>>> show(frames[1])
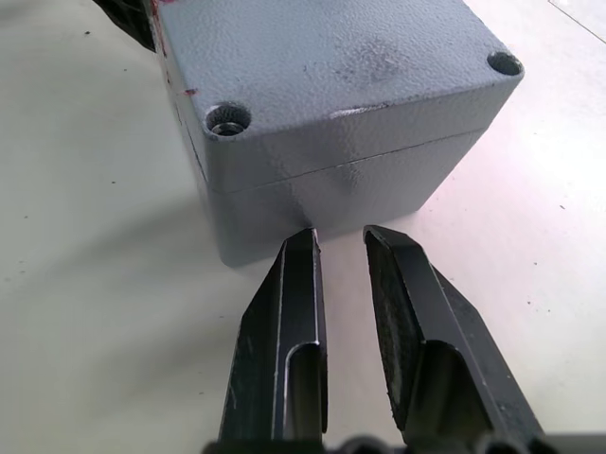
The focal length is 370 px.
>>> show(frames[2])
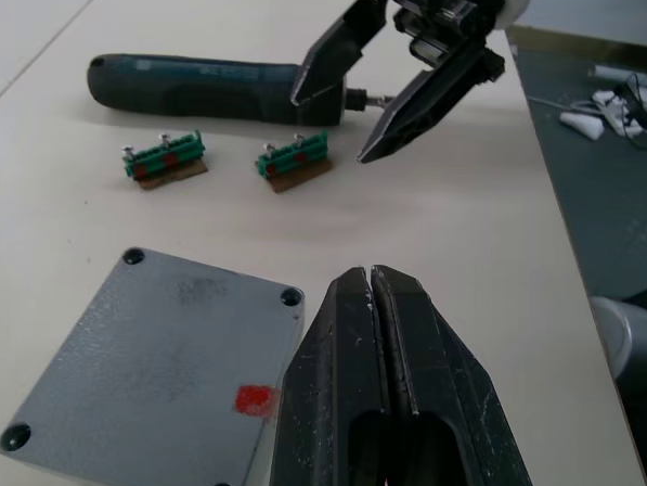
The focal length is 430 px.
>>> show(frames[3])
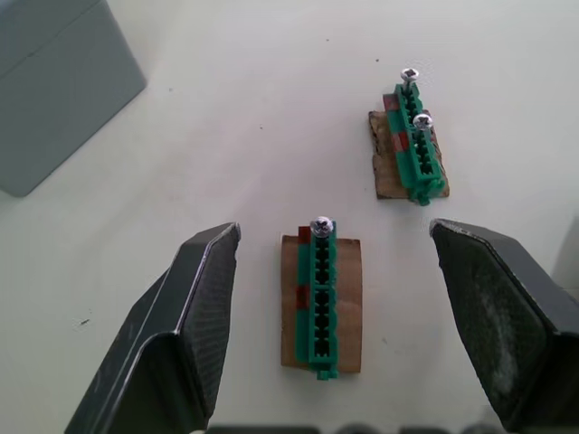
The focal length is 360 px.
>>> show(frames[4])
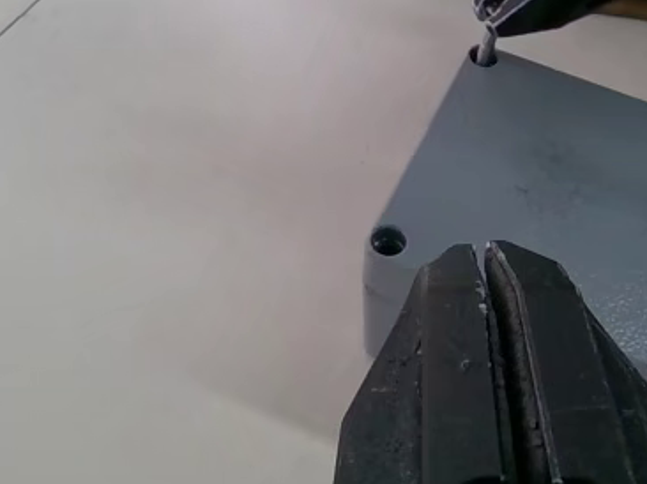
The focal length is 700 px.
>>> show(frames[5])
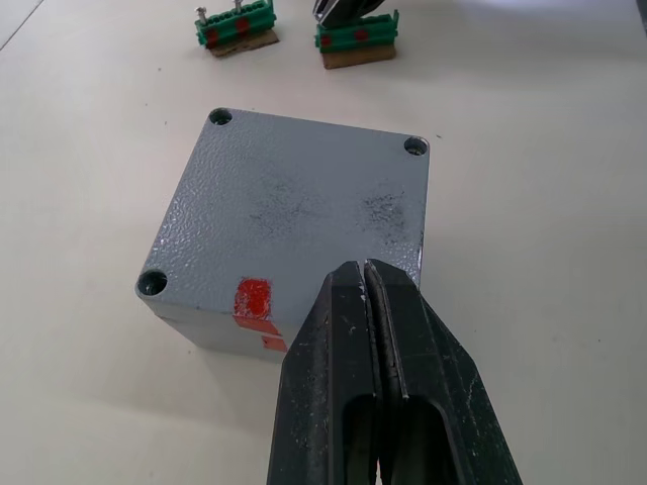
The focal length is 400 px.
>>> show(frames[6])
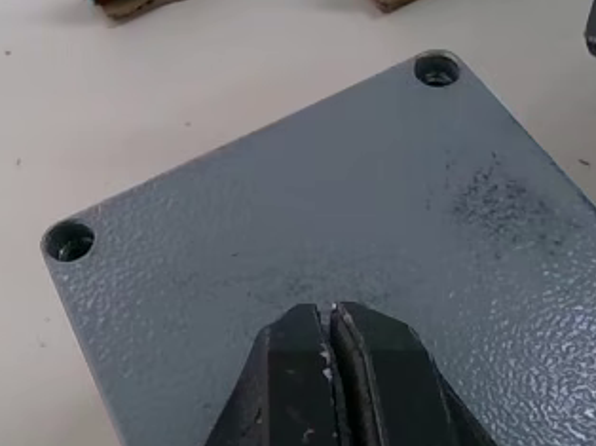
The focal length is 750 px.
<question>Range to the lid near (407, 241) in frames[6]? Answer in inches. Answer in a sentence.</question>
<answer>The lid near (407, 241) in frames[6] is at a depth of 4.5 inches.</answer>
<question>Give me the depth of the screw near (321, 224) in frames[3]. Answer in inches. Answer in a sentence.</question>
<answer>Looking through the camera, the screw near (321, 224) in frames[3] is about 4.7 inches away.</answer>
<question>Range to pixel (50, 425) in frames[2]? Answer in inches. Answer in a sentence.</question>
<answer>From the lens, pixel (50, 425) in frames[2] is about 4.7 inches away.</answer>
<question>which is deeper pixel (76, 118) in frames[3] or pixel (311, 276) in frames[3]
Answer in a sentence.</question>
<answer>Comparing pixel (76, 118) in frames[3] with pixel (311, 276) in frames[3], the object at greater depth is pixel (76, 118) in frames[3].</answer>
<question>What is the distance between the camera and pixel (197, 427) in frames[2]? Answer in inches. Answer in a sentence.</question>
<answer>From the lens, pixel (197, 427) in frames[2] is about 4.9 inches away.</answer>
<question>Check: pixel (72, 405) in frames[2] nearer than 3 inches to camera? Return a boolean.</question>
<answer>False</answer>
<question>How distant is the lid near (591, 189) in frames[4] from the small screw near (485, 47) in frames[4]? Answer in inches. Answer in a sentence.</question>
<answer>The 3D distance between the small screw near (485, 47) in frames[4] and the lid near (591, 189) in frames[4] comes to 1.7 inches.</answer>
